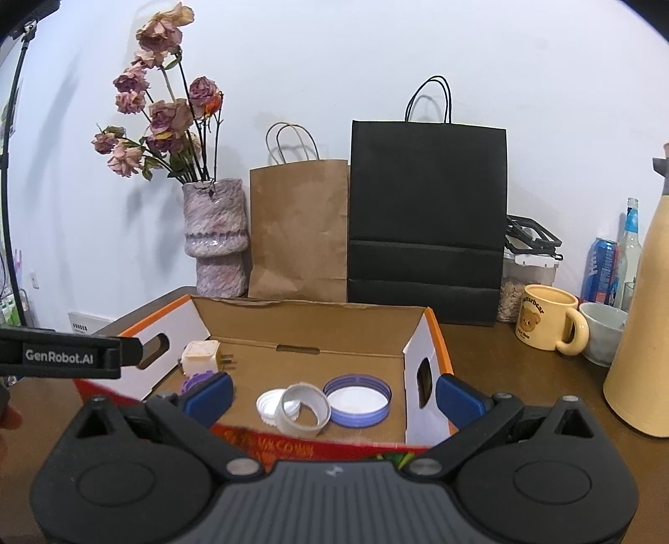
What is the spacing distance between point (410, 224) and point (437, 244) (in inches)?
2.08

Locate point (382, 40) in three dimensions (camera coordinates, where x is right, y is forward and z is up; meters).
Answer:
(0.092, 0.451, 0.522)

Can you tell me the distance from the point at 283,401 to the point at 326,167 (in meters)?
0.426

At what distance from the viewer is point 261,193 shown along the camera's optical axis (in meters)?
0.578

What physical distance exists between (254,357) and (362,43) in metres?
0.616

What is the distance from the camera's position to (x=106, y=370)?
0.113 meters

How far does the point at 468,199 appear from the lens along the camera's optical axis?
43.2 centimetres

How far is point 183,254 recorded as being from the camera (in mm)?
719

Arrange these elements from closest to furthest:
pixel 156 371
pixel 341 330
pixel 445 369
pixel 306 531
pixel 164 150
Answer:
pixel 306 531, pixel 445 369, pixel 156 371, pixel 341 330, pixel 164 150

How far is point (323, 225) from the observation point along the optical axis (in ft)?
1.785

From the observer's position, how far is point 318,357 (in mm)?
393

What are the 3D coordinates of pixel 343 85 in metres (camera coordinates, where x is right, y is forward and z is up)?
(0.014, 0.505, 0.429)

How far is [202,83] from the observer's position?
385 mm

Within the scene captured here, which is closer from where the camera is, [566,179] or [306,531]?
[306,531]

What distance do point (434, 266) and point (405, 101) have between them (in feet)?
1.074

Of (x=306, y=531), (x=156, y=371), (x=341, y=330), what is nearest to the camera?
(x=306, y=531)

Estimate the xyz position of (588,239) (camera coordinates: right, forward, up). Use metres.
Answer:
(0.535, 0.488, 0.133)

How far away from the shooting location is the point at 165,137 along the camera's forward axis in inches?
16.14

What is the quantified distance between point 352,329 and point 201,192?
1.256ft

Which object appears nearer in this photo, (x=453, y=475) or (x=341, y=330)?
(x=453, y=475)

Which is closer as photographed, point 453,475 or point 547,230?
point 453,475

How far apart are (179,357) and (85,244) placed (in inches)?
33.76

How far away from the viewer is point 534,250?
1.405 feet
